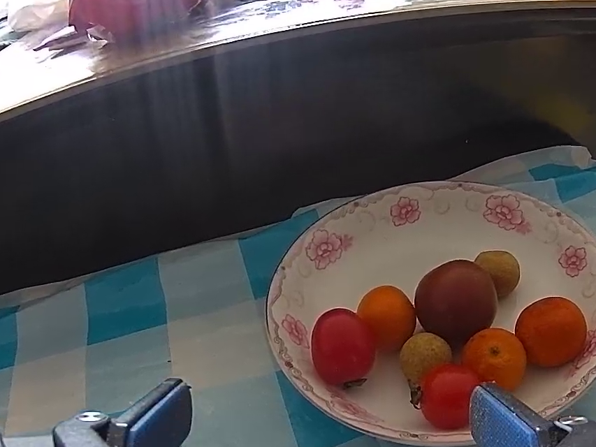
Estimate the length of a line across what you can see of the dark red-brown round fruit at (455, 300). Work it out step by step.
Actual size ~ 3.9 cm
Edges: (421, 323), (490, 278)
Apparent size = sqrt((490 - 421)**2 + (323 - 278)**2) = 82 px
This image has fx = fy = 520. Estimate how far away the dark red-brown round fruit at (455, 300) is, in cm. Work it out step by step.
Distance = focal length * actual size / apparent size = 520 * 3.9 / 82 = 24.7 cm
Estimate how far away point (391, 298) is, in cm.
24.7
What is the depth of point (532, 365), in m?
0.23
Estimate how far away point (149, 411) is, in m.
0.11
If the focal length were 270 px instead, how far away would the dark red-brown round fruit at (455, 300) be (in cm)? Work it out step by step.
Distance = focal length * actual size / apparent size = 270 * 3.9 / 82 = 12.8 cm
